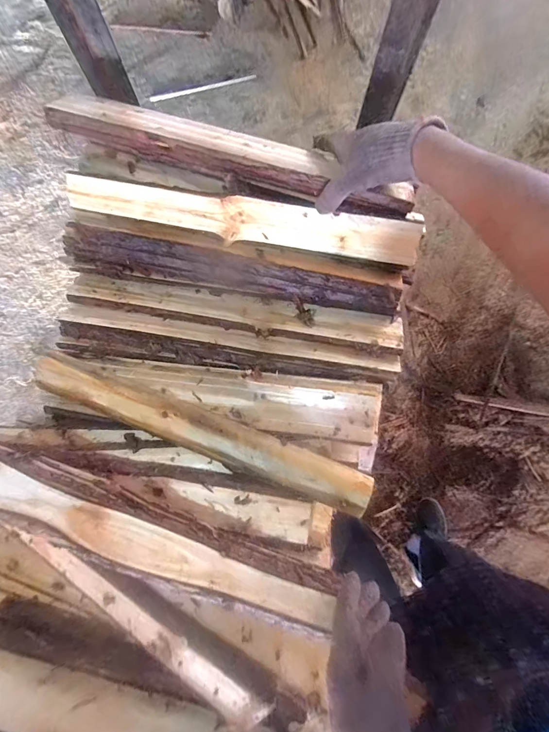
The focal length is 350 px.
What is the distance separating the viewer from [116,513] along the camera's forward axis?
41.3 cm

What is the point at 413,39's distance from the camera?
1.243 ft

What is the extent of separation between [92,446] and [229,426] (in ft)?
0.667

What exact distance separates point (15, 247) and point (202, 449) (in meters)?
1.474

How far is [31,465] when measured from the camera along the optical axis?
43.6 centimetres

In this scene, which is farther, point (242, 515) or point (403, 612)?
point (403, 612)

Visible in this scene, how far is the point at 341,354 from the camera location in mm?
501

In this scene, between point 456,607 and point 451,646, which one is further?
point 456,607

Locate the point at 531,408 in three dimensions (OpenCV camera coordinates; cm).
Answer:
(93.6, 15.3, 127.0)

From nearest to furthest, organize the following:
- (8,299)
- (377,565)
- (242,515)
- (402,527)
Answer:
(242,515) < (377,565) < (402,527) < (8,299)

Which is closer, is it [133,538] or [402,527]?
[133,538]

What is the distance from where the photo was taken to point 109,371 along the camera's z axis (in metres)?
0.503

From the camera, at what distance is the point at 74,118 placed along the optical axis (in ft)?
1.506

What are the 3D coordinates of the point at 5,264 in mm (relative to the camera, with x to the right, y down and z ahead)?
(-1092, -413, 1416)

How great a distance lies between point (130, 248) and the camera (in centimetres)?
50.9

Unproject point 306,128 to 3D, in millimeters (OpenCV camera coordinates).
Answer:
(142, -1041, 1529)

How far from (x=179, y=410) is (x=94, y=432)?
14.4 centimetres

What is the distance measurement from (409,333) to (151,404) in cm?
112.4

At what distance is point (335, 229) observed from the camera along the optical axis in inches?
18.73

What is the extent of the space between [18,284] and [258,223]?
1.374 meters

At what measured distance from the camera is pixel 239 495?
0.472m

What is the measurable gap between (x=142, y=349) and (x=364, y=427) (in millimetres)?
337

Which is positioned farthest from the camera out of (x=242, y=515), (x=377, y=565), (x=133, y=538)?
(x=377, y=565)
